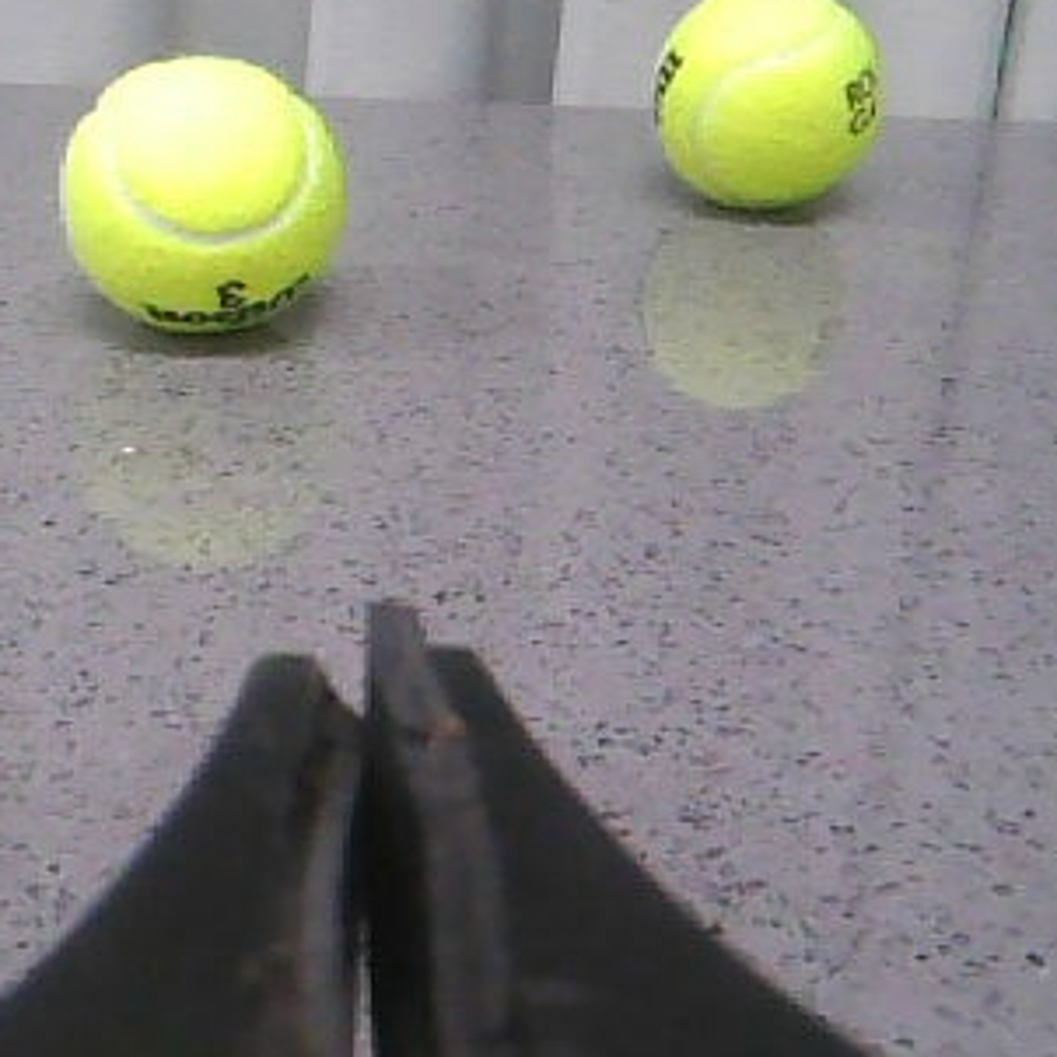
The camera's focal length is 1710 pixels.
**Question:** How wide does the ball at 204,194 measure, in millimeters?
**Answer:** 64

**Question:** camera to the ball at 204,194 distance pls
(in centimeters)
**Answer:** 37.2

